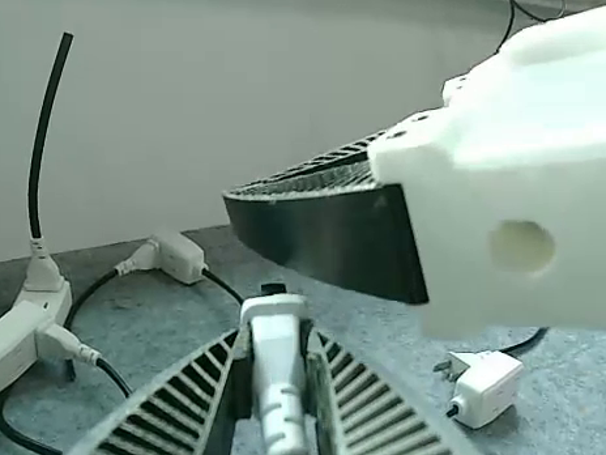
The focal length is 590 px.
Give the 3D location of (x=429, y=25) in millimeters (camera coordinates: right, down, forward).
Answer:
(134, -215, 643)

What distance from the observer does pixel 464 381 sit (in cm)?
33.7

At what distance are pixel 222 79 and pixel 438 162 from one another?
44.3cm

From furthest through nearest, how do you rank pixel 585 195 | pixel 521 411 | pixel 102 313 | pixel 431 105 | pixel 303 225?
pixel 431 105, pixel 102 313, pixel 521 411, pixel 303 225, pixel 585 195

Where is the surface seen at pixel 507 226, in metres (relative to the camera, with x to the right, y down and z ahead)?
(0.032, 0.000, 0.092)

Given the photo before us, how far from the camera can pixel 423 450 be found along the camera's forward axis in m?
0.09

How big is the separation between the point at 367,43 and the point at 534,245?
1.774 feet

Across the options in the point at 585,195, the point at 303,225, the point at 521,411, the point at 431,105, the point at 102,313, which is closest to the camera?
the point at 585,195

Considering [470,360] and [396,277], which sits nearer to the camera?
[396,277]

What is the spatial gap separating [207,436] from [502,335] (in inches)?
15.16

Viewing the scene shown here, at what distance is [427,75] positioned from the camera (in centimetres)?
67.2

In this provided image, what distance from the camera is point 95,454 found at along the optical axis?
0.09 meters

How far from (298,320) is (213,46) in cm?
40.5

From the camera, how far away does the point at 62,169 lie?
45.5 cm

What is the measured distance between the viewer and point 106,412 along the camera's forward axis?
314 mm

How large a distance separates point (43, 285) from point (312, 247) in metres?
0.31

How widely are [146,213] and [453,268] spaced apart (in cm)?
44.9

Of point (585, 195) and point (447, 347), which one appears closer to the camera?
point (585, 195)

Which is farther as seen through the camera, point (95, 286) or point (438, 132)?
point (95, 286)

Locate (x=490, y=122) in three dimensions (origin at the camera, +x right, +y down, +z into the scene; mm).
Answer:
(29, -16, 94)

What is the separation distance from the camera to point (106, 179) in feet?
1.58

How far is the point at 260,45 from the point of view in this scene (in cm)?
52.2

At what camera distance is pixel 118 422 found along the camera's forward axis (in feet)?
0.30
